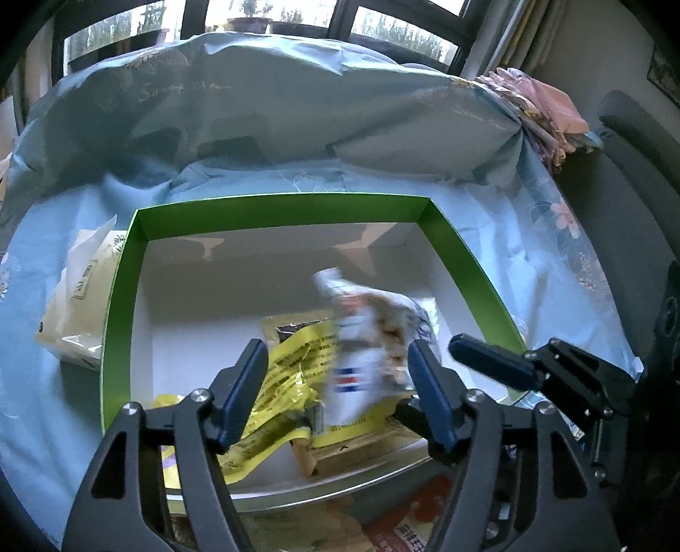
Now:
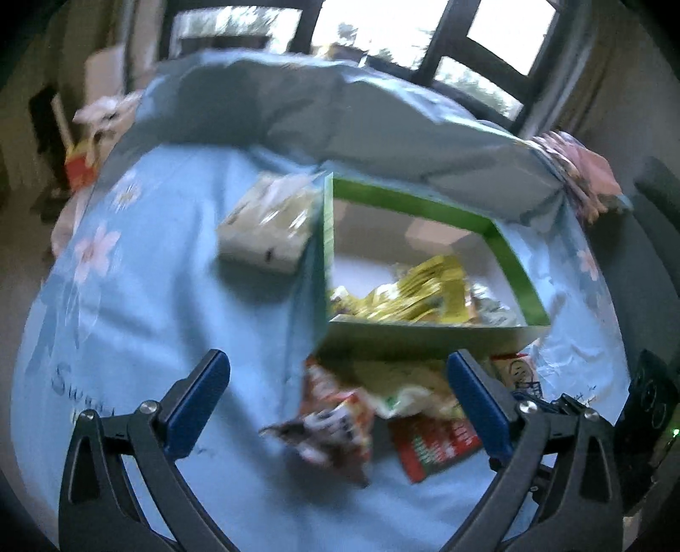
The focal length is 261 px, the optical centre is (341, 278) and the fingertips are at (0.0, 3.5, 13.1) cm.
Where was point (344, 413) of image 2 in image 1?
out of view
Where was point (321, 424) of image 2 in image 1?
out of view
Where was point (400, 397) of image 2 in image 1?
out of view
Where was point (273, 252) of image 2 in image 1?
[88, 359]
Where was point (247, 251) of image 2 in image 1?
[71, 358]
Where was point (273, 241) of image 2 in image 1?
[77, 349]
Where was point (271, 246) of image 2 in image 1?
[80, 354]
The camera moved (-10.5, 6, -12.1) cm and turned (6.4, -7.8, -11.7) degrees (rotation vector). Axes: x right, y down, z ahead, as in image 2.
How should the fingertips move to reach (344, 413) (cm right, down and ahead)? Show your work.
Same point in image 1: out of view, so can't triangulate
Estimated depth ≈ 14.4 cm
Right of the camera ≈ 0.2 cm
Down from the camera ≈ 8.3 cm
Offset = (right, down, depth) − fingertips = (0.2, 8.3, 14.4) − (0.0, 3.5, 13.1) = (0.2, 4.8, 1.3) cm
Between the fingers? no
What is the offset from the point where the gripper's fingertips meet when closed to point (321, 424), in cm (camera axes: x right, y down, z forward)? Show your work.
Same point in image 1: out of view, so can't triangulate
Estimated depth ≈ 13.8 cm
Right of the camera ≈ -1.2 cm
Down from the camera ≈ 8.7 cm
Offset = (right, down, depth) − fingertips = (-1.2, 8.7, 13.8) − (0.0, 3.5, 13.1) = (-1.2, 5.2, 0.7) cm
Between the fingers? no
